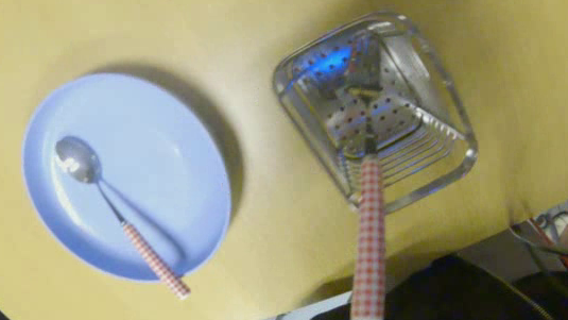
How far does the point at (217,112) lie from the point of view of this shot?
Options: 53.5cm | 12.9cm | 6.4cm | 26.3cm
26.3cm
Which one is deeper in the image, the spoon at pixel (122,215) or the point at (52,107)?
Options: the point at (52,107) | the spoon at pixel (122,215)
the spoon at pixel (122,215)
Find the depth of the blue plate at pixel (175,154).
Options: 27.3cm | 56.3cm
27.3cm
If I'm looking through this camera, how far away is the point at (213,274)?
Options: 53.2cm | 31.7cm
31.7cm
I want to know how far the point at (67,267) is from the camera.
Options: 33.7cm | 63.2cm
33.7cm
